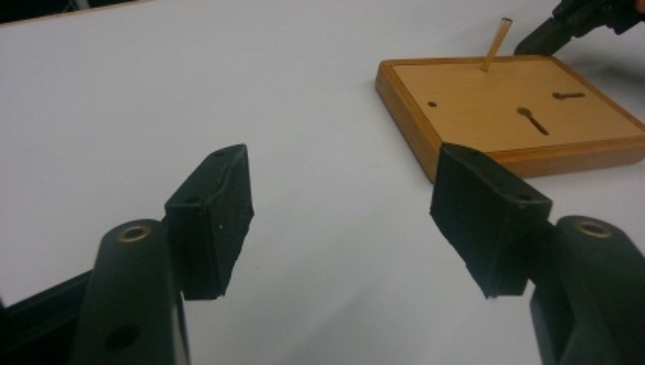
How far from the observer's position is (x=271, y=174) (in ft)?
0.680

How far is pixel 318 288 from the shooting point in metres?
0.159

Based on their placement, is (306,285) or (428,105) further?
(428,105)

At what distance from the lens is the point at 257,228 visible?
0.179m

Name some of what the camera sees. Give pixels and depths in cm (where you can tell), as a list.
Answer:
- thin wooden peg [493,46]
- board [510,114]: 25.1 cm

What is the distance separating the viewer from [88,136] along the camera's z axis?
215 millimetres

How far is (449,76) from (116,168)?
0.260 m

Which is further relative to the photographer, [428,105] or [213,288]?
[428,105]

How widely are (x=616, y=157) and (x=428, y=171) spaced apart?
14.7cm

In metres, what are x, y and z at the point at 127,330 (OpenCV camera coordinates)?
(-0.032, 0.024, 0.053)

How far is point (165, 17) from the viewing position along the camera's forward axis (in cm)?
35.2

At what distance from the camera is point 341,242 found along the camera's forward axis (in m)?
0.179

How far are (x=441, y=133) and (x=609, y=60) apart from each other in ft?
1.039

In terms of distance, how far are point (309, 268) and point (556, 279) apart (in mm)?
117

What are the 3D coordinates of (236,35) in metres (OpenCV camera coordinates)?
(-0.088, -0.149, 0.334)

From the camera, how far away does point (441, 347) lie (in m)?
0.146

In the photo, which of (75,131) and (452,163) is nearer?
(452,163)

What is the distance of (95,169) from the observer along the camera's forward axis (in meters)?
0.196
